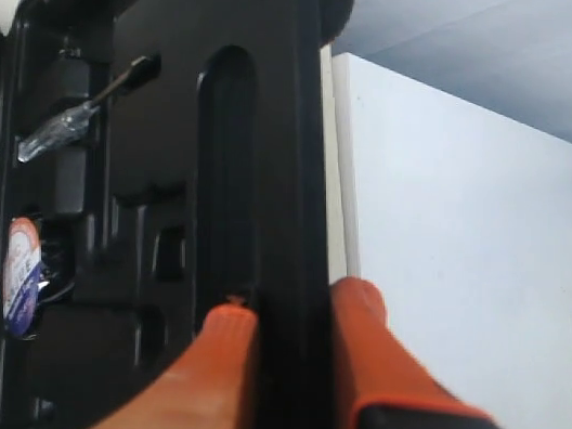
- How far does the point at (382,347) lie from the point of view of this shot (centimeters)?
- 9.0 cm
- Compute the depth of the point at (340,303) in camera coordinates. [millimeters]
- 106 mm
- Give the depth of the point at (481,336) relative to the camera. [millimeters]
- 696 mm
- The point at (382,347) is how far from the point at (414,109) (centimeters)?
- 59.0 cm
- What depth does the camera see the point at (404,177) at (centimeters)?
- 61.1 cm
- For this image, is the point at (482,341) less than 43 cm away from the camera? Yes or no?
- no
